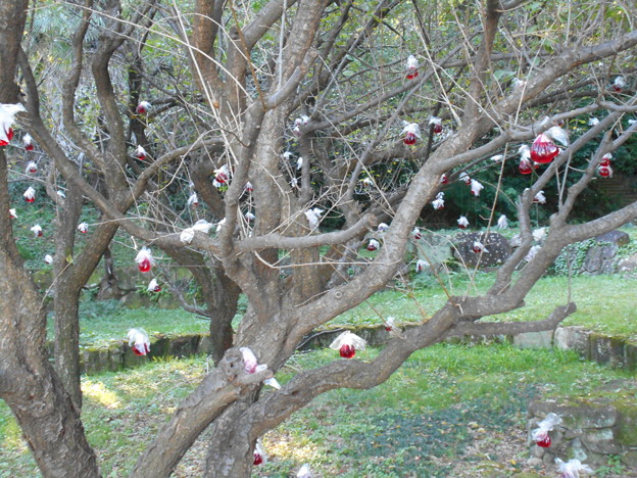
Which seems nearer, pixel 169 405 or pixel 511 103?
pixel 511 103

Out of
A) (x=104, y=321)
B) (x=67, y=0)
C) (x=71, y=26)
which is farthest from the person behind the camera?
(x=104, y=321)

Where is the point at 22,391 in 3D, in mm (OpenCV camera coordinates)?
(-1026, 530, 2195)

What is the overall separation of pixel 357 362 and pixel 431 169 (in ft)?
2.70

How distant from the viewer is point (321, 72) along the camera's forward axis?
426 cm

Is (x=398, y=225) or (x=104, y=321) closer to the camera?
(x=398, y=225)

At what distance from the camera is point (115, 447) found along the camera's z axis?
4.37 m

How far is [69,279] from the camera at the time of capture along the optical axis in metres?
3.99

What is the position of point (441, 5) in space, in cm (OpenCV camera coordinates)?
(91, -172, 467)

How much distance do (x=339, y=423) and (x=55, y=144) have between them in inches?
110

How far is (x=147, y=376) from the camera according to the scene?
6.02 metres

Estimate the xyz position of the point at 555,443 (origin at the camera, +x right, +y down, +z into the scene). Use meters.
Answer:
(1.42, 1.23, 3.79)

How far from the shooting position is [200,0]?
2.67 meters

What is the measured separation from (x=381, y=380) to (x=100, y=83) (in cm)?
260

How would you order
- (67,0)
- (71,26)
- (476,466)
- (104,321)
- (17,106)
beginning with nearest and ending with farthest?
1. (17,106)
2. (476,466)
3. (67,0)
4. (71,26)
5. (104,321)

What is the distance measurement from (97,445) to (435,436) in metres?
2.32

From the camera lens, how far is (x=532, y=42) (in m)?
4.06

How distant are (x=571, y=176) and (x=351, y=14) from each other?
908 cm

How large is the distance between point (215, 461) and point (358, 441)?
188 centimetres

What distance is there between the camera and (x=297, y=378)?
2.53 metres

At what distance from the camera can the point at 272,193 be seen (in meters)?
2.68

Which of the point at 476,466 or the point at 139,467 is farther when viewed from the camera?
the point at 476,466

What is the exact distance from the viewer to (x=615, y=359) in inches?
210
